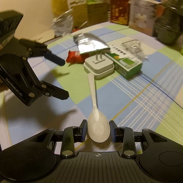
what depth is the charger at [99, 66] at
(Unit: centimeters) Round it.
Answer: 23 cm
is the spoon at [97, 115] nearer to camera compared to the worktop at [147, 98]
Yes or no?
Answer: yes
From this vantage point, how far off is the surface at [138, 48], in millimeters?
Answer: 282 mm
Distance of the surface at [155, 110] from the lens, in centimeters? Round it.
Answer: 18 cm
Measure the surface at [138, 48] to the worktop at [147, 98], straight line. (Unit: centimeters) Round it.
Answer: 17 cm
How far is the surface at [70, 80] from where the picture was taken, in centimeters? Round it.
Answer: 25 cm
